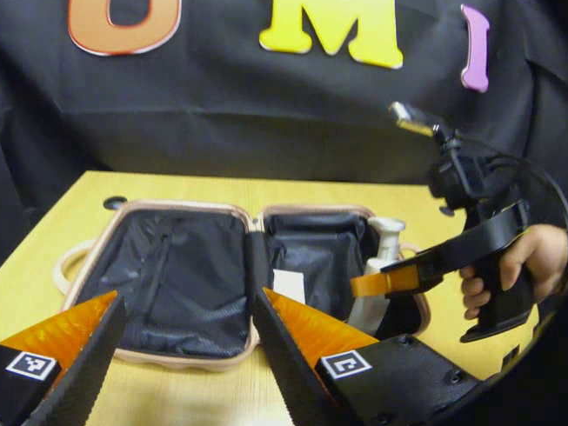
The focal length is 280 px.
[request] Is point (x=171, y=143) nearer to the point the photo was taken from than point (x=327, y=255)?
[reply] No.
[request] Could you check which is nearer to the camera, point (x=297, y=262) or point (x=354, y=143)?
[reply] point (x=297, y=262)
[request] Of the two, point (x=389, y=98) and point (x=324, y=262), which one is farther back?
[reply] point (x=389, y=98)
